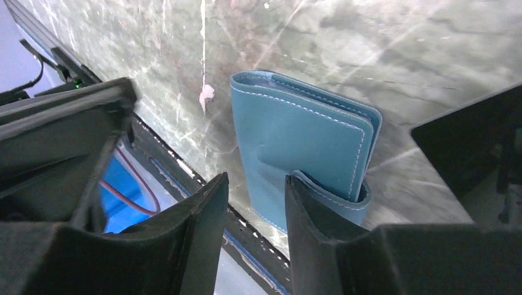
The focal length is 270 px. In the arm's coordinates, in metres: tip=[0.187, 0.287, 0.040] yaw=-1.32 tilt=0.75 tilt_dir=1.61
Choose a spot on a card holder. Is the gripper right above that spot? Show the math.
Card holder: at (307, 130)
Going straight down, the gripper lands at: (268, 169)
Error right in the picture ~ 0.020 m
Error up in the picture ~ 0.038 m
Picture right, in the arm's axes = (cos(yaw), sin(yaw)) = (cos(-1.32), sin(-1.32)) = (0.248, -0.969)
Picture up, in the arm's axes = (-sin(yaw), cos(yaw)) = (0.969, 0.248)
Move = error right * picture right + error up * picture up = 0.020 * (0.248, -0.969) + 0.038 * (0.969, 0.248) = (0.042, -0.010) m
Goal = tip + move = (0.187, 0.287) + (0.042, -0.010) = (0.229, 0.277) m
Length of the move = sqrt(0.042**2 + (-0.010)**2) = 0.043 m
Lined up (within 0.02 m)? 0.043 >= 0.02, so no
